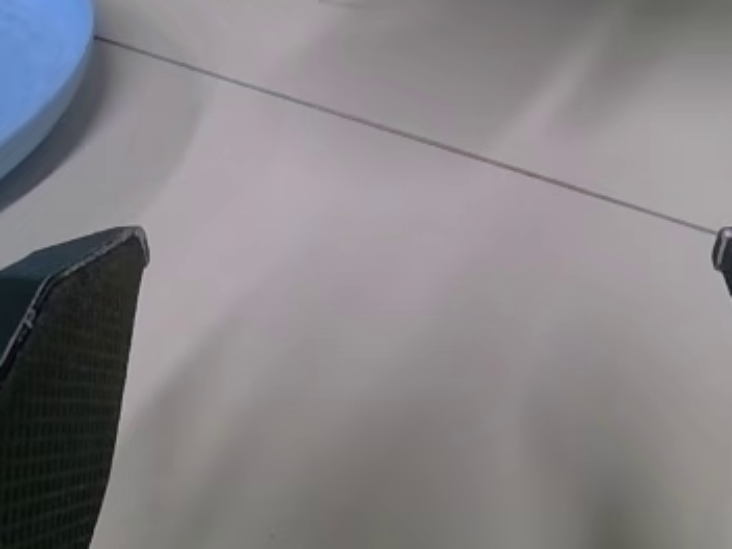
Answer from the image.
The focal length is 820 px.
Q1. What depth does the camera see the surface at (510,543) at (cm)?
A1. Estimated at 15.3 centimeters.

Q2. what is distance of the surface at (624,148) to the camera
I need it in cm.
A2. Its depth is about 24.4 centimeters.

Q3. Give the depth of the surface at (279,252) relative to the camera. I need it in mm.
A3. I'd say 205 millimeters.

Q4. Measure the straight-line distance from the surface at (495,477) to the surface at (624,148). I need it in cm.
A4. They're about 12.3 centimeters apart.

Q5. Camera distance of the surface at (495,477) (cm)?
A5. Depth: 16.2 centimeters.

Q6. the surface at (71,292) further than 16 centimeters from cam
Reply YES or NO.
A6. NO

